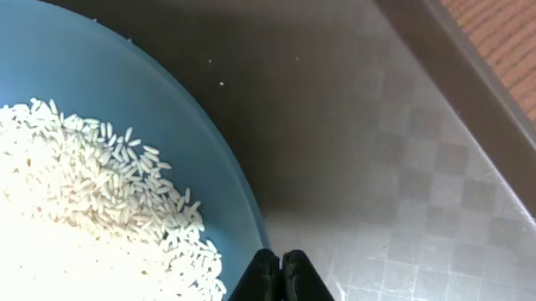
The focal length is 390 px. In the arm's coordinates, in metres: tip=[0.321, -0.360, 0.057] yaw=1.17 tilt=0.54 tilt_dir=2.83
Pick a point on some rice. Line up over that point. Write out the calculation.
Rice: pixel (68, 261)
Spot straight below the gripper: (282, 229)
Error right in the picture ≈ -0.086 m
Error up in the picture ≈ -0.014 m
Picture right, in the arm's axes = (cos(yaw), sin(yaw)) = (cos(1.17), sin(1.17)) = (0.390, 0.921)
Picture up, in the arm's axes = (-sin(yaw), cos(yaw)) = (-0.921, 0.390)
Move = error right · picture right + error up · picture up = -0.086 · (0.390, 0.921) + (-0.014) · (-0.921, 0.390) = (-0.021, -0.085) m
Goal = tip + move = (0.321, -0.360) + (-0.021, -0.085) = (0.300, -0.445) m
Distance to move = √((-0.021)² + (-0.085)²) = 0.088 m
Already lined up (within 0.02 m)? 0.088 ≥ 0.02, so no
